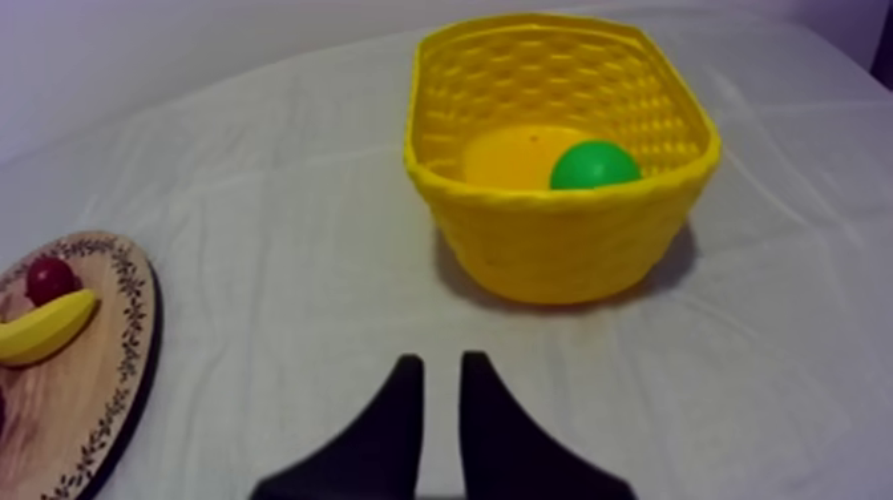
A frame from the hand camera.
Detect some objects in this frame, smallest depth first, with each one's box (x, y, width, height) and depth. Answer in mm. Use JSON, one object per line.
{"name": "round wooden board", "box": [0, 231, 161, 269], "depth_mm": 270}
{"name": "yellow toy banana", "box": [0, 290, 97, 76], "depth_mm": 290}
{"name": "red toy fruit", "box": [25, 257, 55, 50], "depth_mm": 318}
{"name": "green ball", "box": [550, 141, 92, 48], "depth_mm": 325}
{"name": "yellow plastic basket", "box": [405, 15, 315, 290], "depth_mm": 415}

